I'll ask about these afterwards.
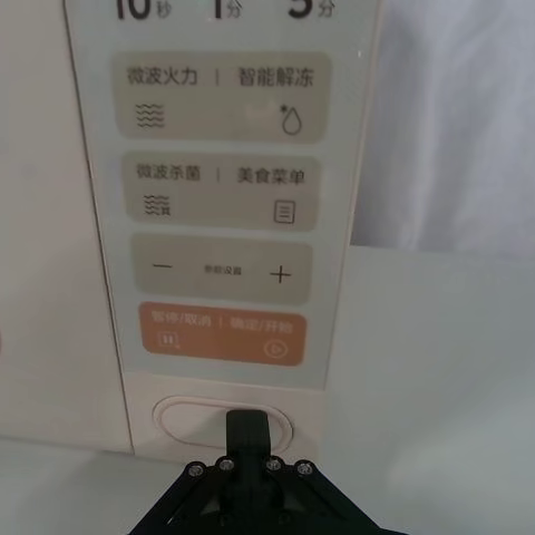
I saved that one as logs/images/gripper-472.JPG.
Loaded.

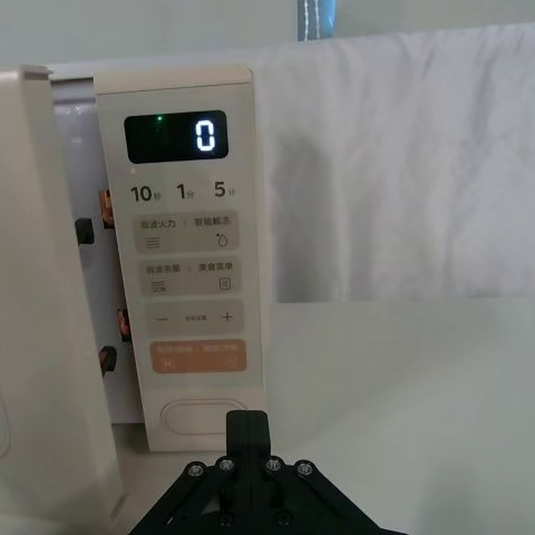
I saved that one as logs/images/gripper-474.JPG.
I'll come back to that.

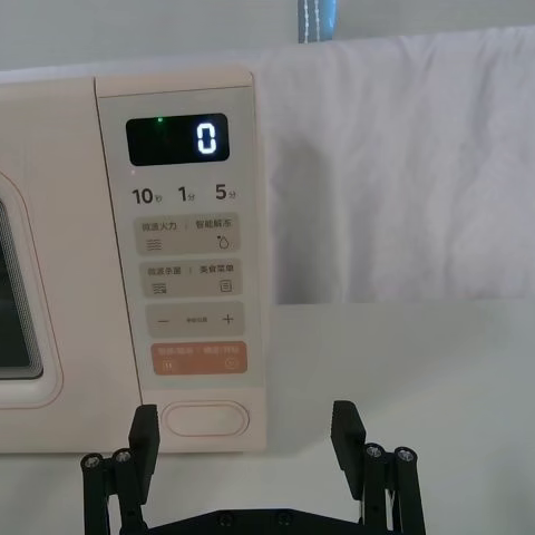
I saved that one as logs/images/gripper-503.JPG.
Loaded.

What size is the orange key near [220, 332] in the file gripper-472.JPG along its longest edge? Roughly 5.8 cm at its longest.
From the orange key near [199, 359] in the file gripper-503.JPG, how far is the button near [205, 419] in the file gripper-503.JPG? Estimated: 4.6 cm.
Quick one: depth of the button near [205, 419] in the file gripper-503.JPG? I'd estimate 28.8 cm.
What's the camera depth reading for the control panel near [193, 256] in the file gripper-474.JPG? The camera is 24.8 cm from the control panel near [193, 256] in the file gripper-474.JPG.
